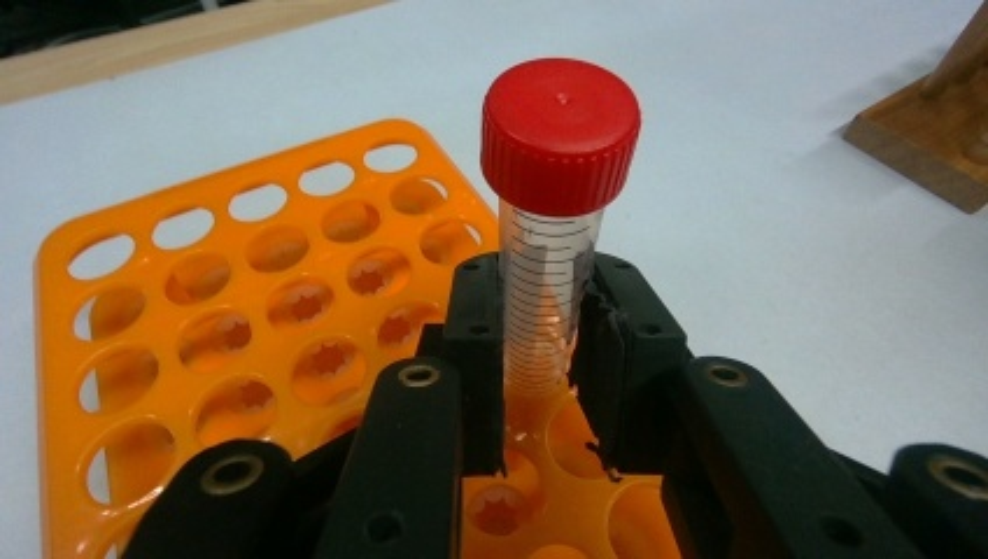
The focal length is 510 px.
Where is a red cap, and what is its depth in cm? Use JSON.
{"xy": [560, 108], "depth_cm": 5.8}
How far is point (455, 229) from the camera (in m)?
0.15
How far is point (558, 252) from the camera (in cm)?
7.1
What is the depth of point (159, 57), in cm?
32.7
